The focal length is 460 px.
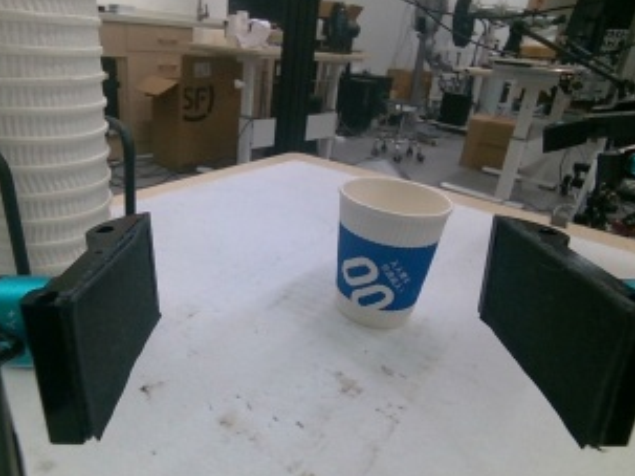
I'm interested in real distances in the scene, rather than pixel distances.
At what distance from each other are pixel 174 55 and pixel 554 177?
2.718 m

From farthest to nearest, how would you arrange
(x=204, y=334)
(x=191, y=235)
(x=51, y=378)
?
1. (x=191, y=235)
2. (x=204, y=334)
3. (x=51, y=378)

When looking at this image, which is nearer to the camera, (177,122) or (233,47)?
(233,47)

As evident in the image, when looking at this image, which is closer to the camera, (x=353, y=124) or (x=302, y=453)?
(x=302, y=453)

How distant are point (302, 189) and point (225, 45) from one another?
1.995m

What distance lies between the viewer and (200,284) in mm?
356

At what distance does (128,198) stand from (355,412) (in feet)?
0.598

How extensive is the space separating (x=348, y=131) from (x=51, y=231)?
4331 millimetres

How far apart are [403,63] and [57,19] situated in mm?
5447

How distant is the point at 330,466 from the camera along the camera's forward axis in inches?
8.65

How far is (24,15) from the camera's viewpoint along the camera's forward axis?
0.629 ft

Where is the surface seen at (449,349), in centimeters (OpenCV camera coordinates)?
(9.0, 7.6, 32.1)

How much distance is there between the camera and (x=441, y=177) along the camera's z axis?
10.713ft

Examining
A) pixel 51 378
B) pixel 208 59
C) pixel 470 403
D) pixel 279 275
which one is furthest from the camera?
pixel 208 59

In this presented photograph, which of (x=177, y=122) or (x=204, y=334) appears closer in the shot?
(x=204, y=334)

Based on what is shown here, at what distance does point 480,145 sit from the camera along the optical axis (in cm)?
351.1

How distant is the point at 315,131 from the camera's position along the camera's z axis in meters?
2.734

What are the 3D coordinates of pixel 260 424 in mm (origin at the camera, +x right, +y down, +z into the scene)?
(-30, 97, 236)

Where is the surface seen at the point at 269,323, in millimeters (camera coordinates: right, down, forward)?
(-35, 60, 319)

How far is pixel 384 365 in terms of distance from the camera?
11.57 inches

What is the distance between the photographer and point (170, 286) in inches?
13.63

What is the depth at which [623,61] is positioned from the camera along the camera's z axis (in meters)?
1.645

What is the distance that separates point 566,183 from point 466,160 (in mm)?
704
